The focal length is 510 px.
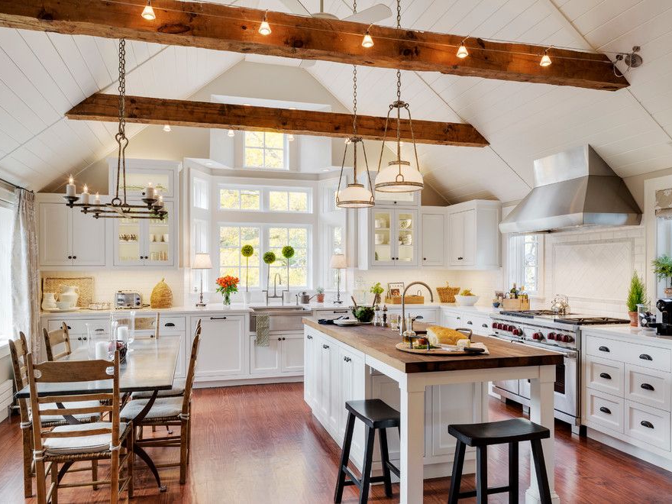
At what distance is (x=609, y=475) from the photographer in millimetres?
3693

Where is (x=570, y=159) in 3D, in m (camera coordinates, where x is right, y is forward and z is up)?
(2.37, 5.17, 0.94)

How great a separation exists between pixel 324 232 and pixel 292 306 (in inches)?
52.5

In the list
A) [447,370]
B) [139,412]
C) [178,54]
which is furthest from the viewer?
[178,54]

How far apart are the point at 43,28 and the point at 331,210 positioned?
187 inches

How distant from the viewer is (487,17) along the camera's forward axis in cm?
438

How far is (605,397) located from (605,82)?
2548mm

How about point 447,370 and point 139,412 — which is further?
point 139,412

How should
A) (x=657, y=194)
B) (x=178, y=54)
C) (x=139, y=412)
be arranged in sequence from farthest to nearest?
(x=178, y=54) > (x=657, y=194) > (x=139, y=412)

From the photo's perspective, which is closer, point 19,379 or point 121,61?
point 19,379

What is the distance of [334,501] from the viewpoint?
3.23 m

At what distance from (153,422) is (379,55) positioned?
2.93 m

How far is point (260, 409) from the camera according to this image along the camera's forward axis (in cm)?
531

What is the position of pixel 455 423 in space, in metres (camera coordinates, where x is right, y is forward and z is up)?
(0.83, 3.55, -1.19)

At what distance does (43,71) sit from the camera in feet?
12.6

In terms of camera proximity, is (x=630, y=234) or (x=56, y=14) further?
(x=630, y=234)

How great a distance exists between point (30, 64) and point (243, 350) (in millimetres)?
3825

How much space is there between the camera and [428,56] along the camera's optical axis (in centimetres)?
357

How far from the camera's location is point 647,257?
15.5 feet

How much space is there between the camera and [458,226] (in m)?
7.38

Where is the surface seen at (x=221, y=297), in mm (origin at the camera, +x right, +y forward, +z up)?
(-1583, 7060, -626)

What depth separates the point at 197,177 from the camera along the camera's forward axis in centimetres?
676

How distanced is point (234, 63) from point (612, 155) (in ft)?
15.2
